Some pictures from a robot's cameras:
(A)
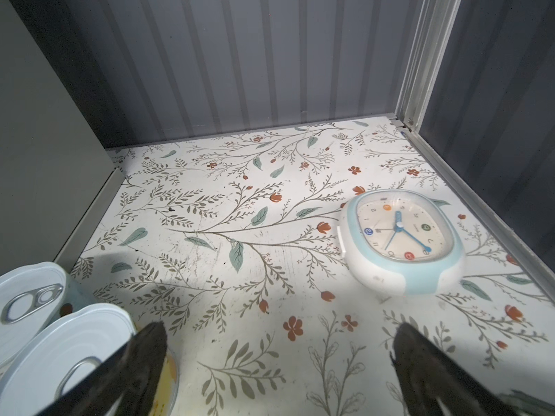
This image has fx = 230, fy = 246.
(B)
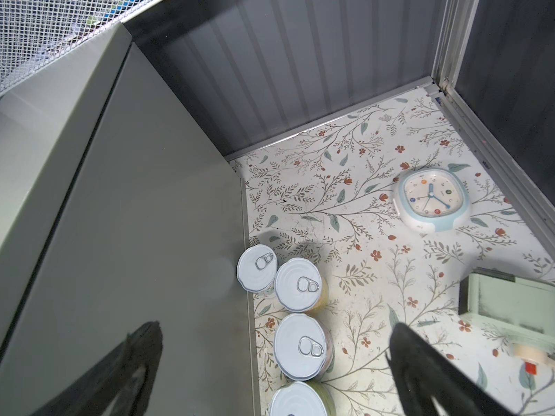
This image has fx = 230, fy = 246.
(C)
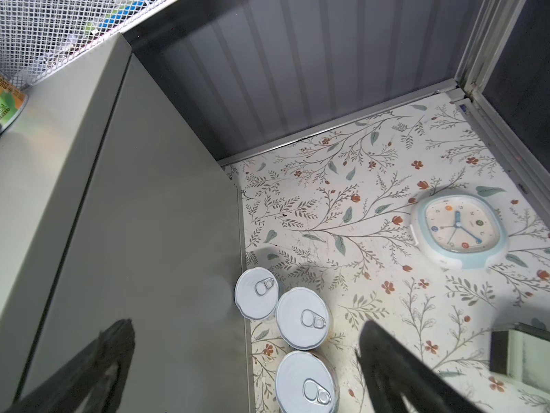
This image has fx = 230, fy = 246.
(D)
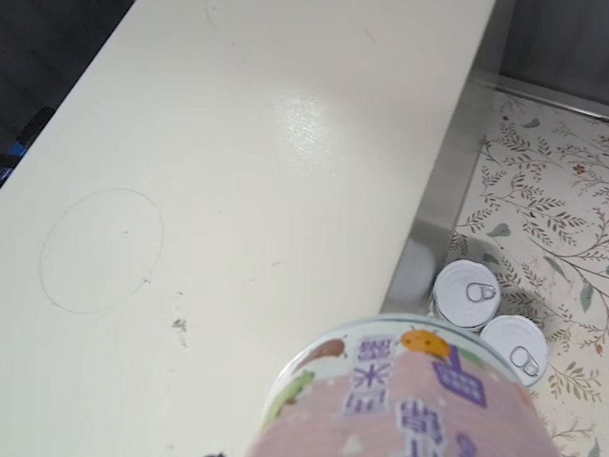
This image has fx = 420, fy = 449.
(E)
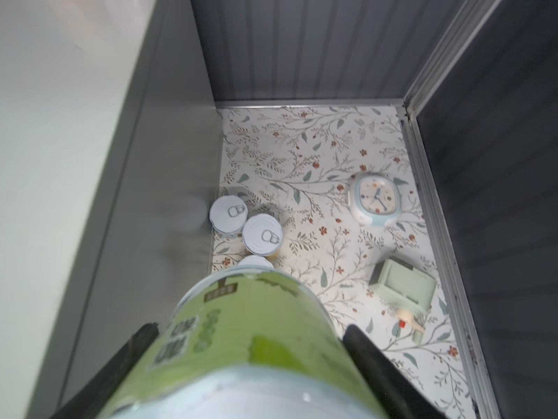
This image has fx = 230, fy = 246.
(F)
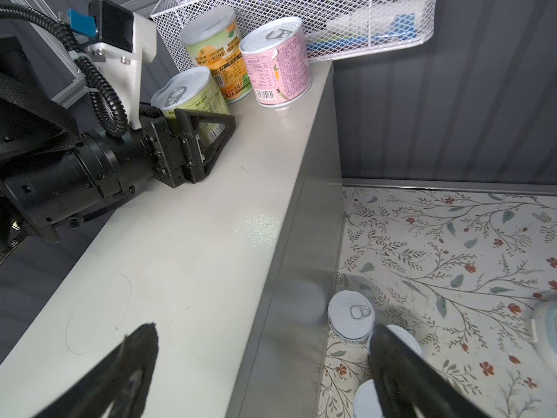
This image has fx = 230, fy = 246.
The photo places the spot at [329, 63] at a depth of 12.4 inches.
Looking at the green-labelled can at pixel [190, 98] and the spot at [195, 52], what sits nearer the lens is the green-labelled can at pixel [190, 98].
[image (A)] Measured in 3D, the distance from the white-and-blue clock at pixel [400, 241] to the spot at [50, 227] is 13.4 inches.
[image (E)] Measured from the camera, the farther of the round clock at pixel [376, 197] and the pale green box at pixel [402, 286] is the round clock.
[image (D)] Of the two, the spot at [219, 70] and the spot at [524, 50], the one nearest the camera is the spot at [219, 70].
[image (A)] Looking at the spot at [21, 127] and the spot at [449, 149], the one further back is the spot at [449, 149].
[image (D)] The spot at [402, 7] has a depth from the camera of 9.5 inches.
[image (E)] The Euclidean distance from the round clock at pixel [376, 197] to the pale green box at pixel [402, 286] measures 6.6 inches.
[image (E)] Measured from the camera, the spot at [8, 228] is 4.9 inches away.
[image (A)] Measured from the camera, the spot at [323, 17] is 13.9 inches away.
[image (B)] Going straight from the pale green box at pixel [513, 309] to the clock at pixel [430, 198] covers 6.5 inches.
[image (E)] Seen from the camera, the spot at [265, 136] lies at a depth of 23.4 inches.
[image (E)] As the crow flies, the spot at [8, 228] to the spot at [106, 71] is 5.2 inches.
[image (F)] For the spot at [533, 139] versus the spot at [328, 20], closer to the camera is the spot at [328, 20].
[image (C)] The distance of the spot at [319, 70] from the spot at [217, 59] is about 7.9 inches.
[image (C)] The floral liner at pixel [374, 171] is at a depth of 18.4 inches.
